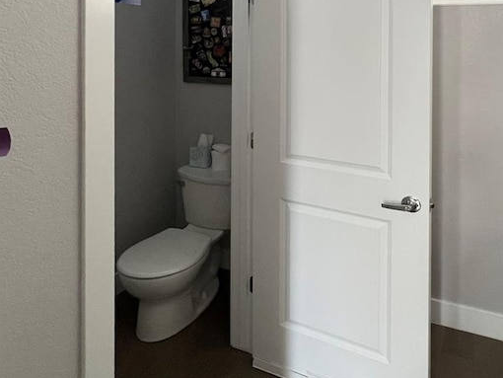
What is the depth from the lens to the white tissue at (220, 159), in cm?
289.3
